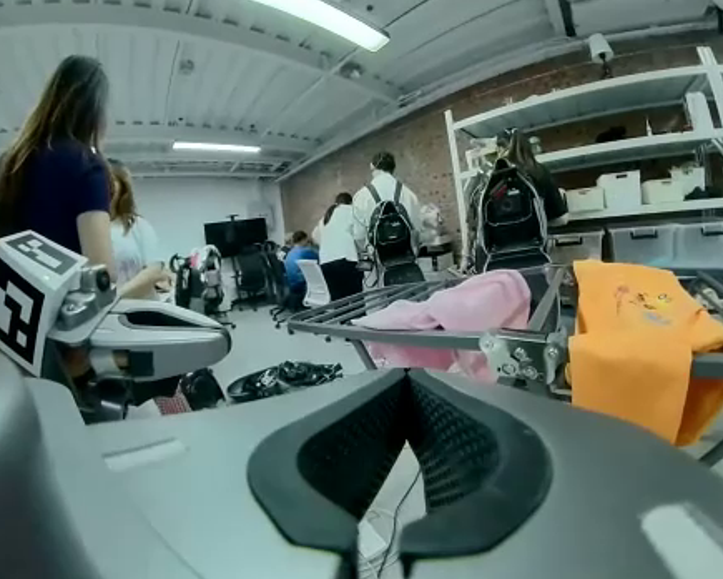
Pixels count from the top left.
**Question:** How far into the scene is point column 635, row 250, counting from the camera?
**Answer:** 95 centimeters

**Question:** From the camera's point of view, which is nearer: point column 477, row 22 or point column 324, row 190?
**Answer:** point column 477, row 22

**Question:** Give me the range from the camera to point column 472, row 132.
**Answer:** 175 centimeters

**Question:** How far from the camera would you say point column 303, row 62 is?
**Answer:** 173 centimeters

**Question:** What's the range from the camera to point column 555, row 371?
**Answer:** 20 centimeters

**Question:** What distance is point column 301, row 250 from the camera at?
**Answer:** 329 centimeters

